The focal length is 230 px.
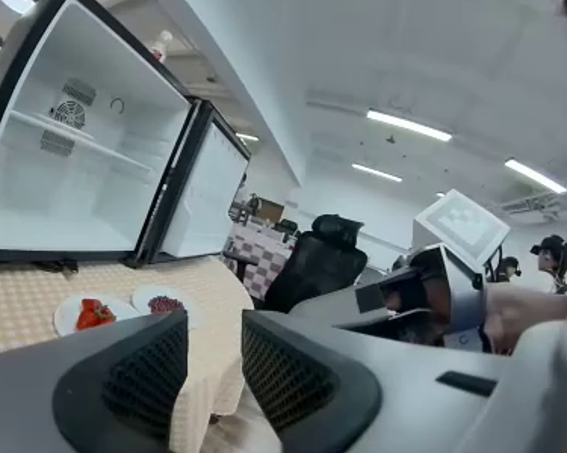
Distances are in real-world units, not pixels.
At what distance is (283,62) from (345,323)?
3.406m

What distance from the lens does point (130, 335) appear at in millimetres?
73

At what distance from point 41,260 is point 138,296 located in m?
0.209

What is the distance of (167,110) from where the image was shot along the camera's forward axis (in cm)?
50.5

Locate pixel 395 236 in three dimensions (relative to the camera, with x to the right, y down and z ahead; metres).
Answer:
(2.750, 0.269, 5.734)

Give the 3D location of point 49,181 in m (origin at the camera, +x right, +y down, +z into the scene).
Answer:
(-0.567, -0.099, 0.365)

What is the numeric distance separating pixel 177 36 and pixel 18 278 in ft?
13.835

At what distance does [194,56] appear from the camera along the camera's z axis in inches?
122.76

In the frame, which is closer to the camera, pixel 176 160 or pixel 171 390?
pixel 171 390

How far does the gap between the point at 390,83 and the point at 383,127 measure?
1.123m

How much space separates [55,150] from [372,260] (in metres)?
6.197

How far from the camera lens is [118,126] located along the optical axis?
504 millimetres

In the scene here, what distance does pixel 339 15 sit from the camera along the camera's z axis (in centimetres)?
223.0

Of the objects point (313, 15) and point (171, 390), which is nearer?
point (171, 390)

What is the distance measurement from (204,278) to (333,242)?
88.8 cm

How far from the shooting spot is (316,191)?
594.4 cm

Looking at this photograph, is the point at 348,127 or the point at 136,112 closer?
the point at 136,112

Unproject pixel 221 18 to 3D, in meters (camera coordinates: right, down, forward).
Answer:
(-0.380, -1.653, 1.352)

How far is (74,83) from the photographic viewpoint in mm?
329

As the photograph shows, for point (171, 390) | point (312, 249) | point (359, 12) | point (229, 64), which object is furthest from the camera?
point (359, 12)

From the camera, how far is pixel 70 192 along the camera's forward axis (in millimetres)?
434

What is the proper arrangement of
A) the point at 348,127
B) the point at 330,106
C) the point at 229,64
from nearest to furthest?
1. the point at 229,64
2. the point at 330,106
3. the point at 348,127

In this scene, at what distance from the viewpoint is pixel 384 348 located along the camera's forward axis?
81mm
